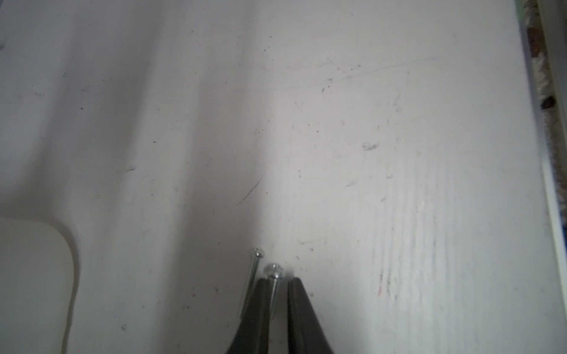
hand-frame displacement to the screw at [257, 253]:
Left: 1.2 centimeters / up: 0.4 centimeters / forward: 1.4 centimeters.
